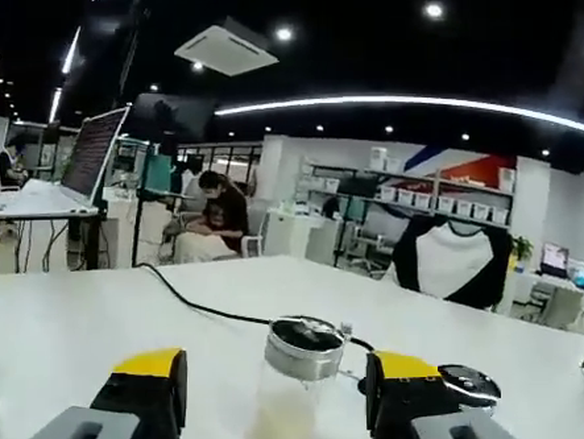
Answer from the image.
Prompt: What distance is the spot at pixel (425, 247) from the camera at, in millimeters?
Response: Roughly 954 millimeters.

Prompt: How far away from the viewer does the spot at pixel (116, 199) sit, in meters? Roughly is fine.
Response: Roughly 1.64 meters.

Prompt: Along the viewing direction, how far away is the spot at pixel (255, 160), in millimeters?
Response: Roughly 5586 millimeters.

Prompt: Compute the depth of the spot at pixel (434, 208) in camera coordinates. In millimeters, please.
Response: Roughly 4292 millimeters.

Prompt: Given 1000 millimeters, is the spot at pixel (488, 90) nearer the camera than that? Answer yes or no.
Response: No.

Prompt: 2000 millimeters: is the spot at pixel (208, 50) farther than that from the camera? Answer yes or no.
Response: Yes.

